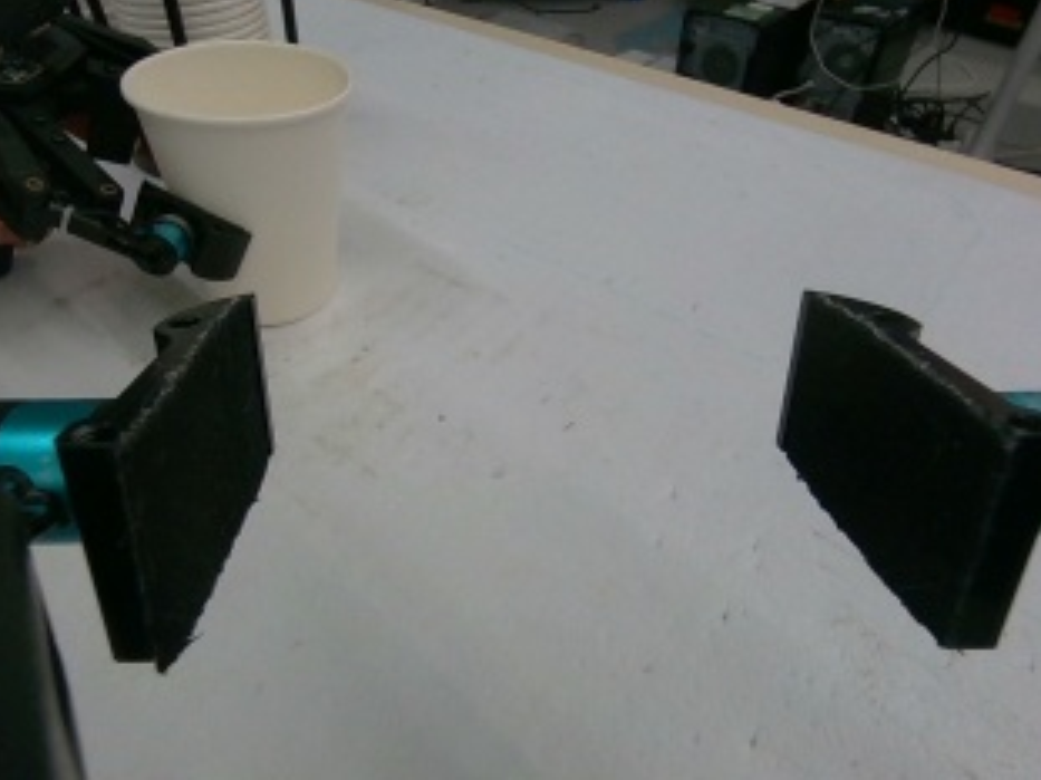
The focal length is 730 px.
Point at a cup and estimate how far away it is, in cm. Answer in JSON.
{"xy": [246, 179], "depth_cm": 24.9}
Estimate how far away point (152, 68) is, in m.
0.263
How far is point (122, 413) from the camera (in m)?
0.077
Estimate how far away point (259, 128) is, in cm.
23.7
